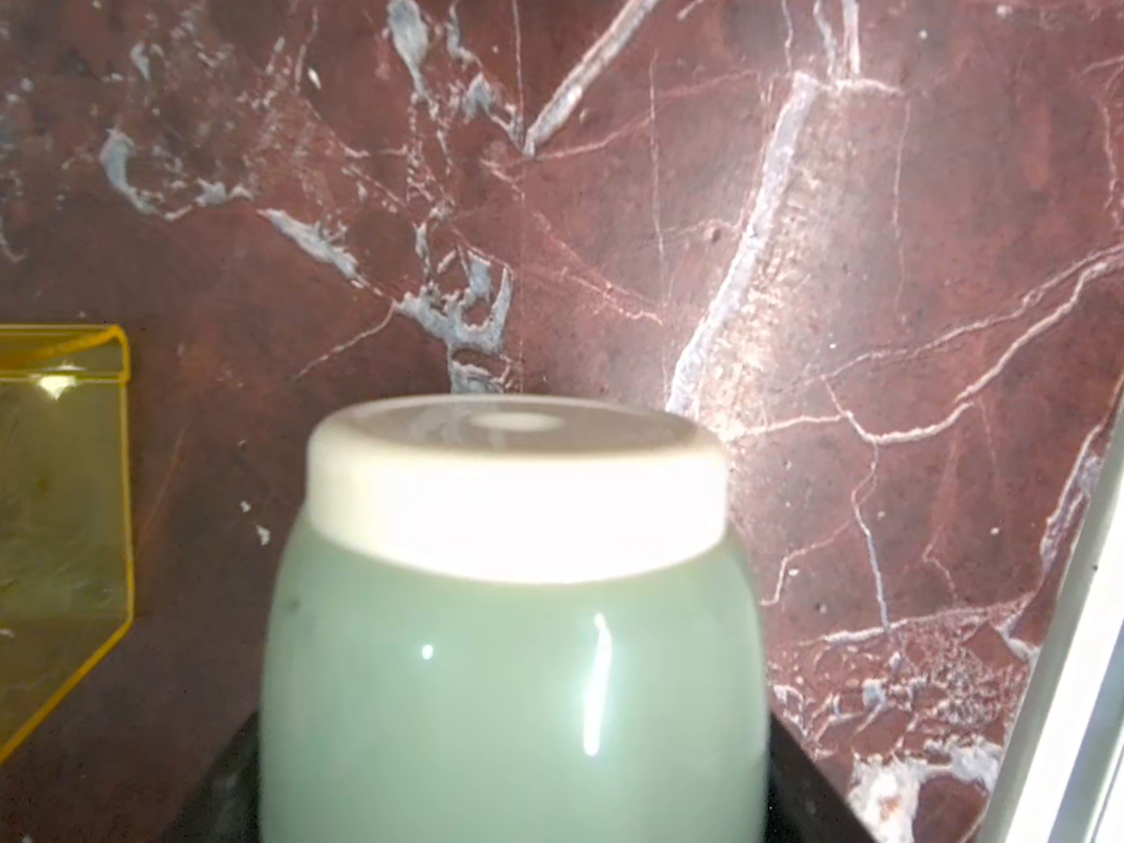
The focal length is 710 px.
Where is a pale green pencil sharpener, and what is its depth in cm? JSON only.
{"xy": [512, 685], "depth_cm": 6.0}
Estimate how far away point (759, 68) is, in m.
0.15
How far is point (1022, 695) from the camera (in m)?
0.16
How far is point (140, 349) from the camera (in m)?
0.15
